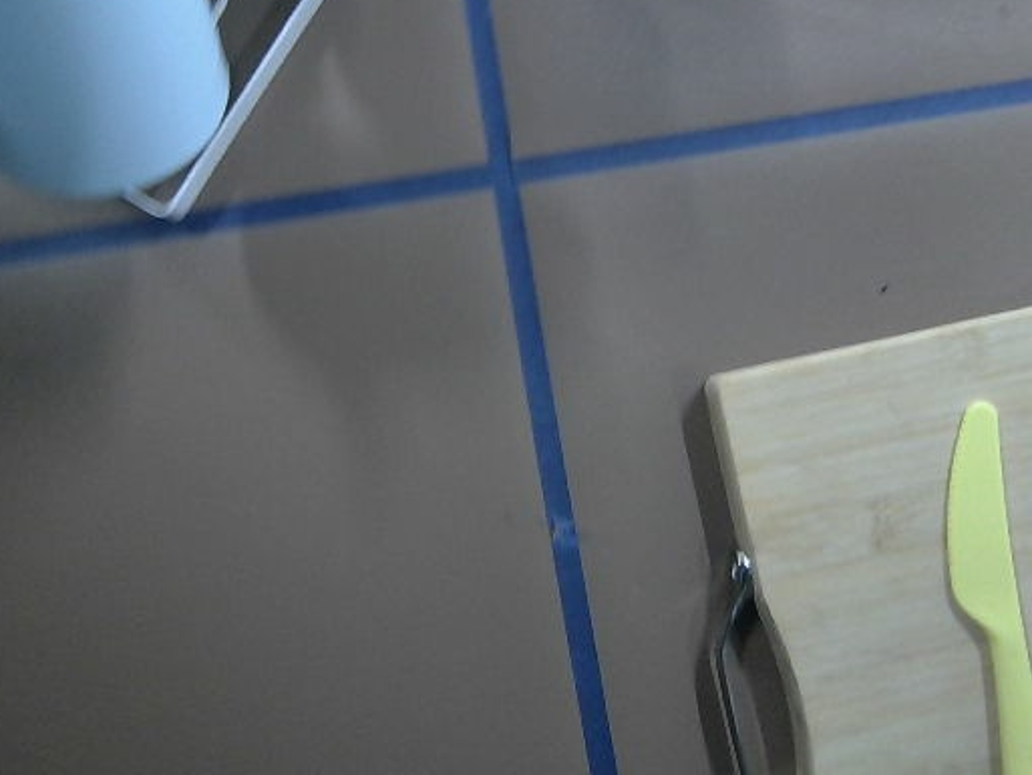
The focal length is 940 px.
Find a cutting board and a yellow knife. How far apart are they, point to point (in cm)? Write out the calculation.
Cutting board: pixel (835, 441), depth ≈ 33.4 cm
Yellow knife: pixel (980, 552), depth ≈ 32.9 cm
Gap in the image plane ≈ 6.3 cm
Depth gap = 33.4 − 32.9 = 0.5 cm
Total distance = √(gap in the image plane² + depth gap²) = √(6.3² + 0.5²) = 6.3 cm
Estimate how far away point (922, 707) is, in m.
0.32
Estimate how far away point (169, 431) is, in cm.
34.1
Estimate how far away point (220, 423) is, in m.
0.34
